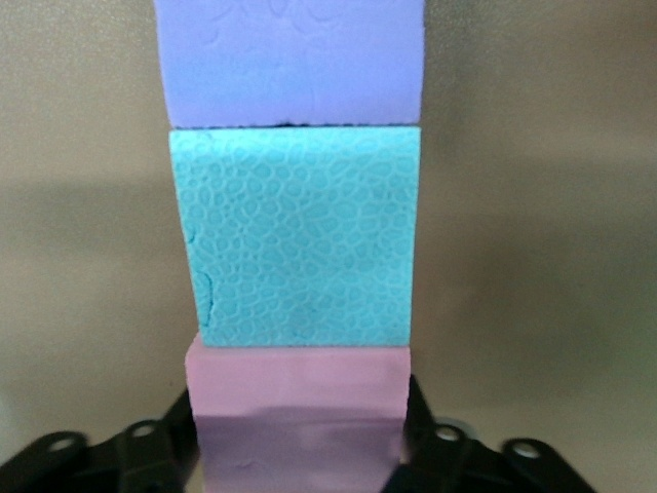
In the camera's picture, would you move the gripper up or down to point at the light blue block near (297, 236)?
Up in the wrist-cam view.
Homework: given the wrist camera view, must the robot's hand move up or down to point directly at the purple block near (291, 57)?
Go up to aim at the purple block near (291, 57).
Find: distance between gripper tips and the mauve-pink block near (297, 394).
0.053 m in a straight line.
